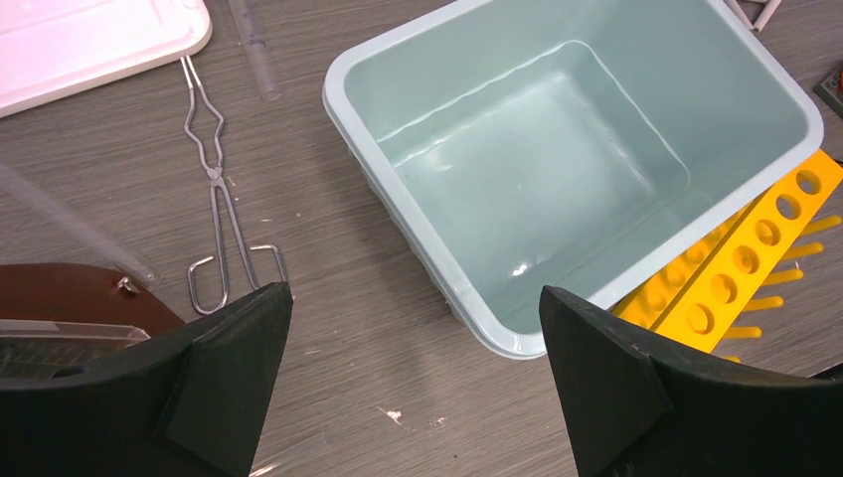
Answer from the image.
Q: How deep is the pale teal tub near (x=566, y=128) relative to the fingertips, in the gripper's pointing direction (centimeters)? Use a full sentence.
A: The along-axis distance from the fingertips to the pale teal tub near (x=566, y=128) works out to 28.1 centimeters.
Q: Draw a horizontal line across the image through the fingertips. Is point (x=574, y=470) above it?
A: No.
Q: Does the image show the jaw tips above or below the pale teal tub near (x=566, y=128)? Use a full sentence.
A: The jaw tips appear below the pale teal tub near (x=566, y=128) in the image.
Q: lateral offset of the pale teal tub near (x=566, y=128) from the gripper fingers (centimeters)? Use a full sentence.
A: The left/right gap between the gripper fingers and the pale teal tub near (x=566, y=128) measures 15.0 centimeters right.
